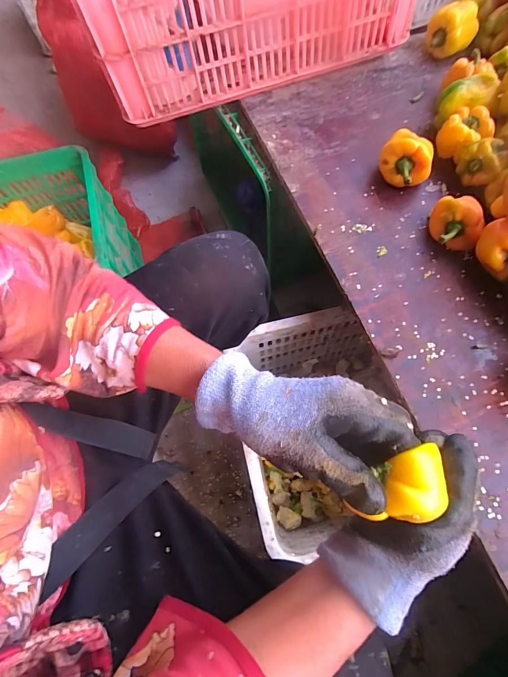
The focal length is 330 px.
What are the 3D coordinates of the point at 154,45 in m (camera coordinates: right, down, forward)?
(-0.158, -0.465, 0.557)

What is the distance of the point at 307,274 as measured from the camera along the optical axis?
86.3 cm

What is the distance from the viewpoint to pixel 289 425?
0.672ft

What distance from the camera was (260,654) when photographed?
0.669 feet

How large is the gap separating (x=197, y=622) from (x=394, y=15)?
96.8cm

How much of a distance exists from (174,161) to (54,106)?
57.7cm

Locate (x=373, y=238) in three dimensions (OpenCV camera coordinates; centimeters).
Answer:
(19.1, -15.6, 52.3)

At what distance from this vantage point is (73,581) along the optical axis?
29.3 centimetres

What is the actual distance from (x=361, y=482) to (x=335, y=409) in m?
0.048

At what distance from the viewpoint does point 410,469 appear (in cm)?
20.1

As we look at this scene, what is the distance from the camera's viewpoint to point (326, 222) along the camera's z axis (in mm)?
535

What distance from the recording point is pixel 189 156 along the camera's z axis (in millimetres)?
1136

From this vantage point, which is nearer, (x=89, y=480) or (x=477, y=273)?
(x=89, y=480)

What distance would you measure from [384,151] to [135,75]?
43.1 cm

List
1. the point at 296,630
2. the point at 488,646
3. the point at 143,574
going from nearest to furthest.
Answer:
the point at 296,630 < the point at 143,574 < the point at 488,646

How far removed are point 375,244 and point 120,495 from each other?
48.7cm

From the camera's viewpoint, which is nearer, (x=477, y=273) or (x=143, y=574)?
(x=143, y=574)

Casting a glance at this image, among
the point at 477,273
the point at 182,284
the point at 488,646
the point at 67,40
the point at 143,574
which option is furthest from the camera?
the point at 67,40

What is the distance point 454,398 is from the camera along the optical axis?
40.5 cm

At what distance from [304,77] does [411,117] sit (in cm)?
22.7

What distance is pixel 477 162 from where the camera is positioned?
51.8cm

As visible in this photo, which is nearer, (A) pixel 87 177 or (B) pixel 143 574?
(B) pixel 143 574

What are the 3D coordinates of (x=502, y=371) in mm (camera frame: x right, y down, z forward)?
(329, 46, 423)
